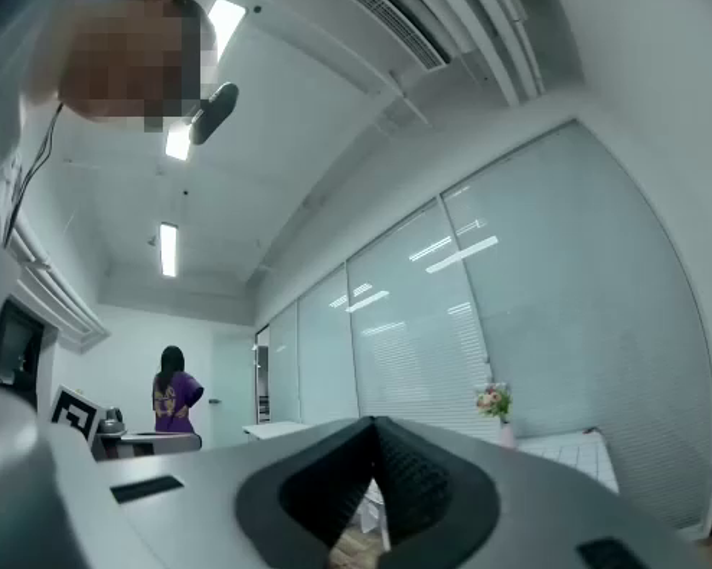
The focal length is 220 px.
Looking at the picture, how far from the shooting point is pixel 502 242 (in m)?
1.106

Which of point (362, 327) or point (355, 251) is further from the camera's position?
point (355, 251)

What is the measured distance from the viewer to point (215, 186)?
99.25 inches

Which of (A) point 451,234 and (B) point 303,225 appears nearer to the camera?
(A) point 451,234

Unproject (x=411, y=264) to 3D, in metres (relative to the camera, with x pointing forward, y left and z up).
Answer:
(1.617, -0.421, 0.159)

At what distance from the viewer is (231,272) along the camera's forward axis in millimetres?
4373

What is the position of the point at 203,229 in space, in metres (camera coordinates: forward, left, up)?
(3.136, 2.439, 0.915)

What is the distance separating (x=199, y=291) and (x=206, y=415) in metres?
2.461

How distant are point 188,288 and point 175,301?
15.45 inches

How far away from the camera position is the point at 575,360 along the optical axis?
664 mm

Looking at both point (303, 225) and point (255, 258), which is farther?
point (255, 258)

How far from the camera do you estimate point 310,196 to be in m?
3.052

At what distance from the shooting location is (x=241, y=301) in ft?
15.230

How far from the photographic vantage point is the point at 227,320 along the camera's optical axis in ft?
13.906

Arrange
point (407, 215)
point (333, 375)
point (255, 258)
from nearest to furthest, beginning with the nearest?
point (407, 215) → point (333, 375) → point (255, 258)

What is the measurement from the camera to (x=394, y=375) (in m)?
1.476

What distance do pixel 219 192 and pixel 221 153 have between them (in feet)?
1.974

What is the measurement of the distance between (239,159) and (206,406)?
3973 millimetres

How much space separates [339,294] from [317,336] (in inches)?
22.58

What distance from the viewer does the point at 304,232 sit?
11.217 feet

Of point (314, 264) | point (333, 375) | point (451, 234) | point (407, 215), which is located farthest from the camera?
point (314, 264)

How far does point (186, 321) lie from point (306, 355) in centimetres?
294.7

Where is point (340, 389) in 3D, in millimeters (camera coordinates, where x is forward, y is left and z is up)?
(1883, 155, -981)
